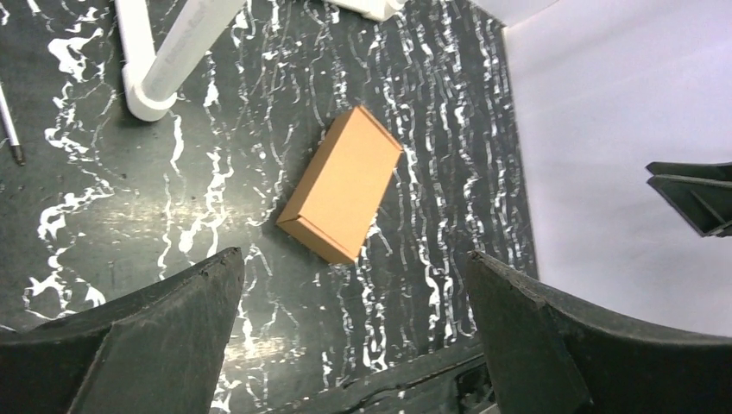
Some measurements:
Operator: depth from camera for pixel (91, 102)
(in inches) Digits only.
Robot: 13.1
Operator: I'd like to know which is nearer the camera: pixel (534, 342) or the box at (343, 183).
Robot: pixel (534, 342)
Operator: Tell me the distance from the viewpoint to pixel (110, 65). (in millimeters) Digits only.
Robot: 348
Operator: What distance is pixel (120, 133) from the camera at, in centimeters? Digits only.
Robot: 34.4
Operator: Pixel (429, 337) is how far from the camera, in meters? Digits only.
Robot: 0.576
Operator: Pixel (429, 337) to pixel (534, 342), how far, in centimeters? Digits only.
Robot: 51.8
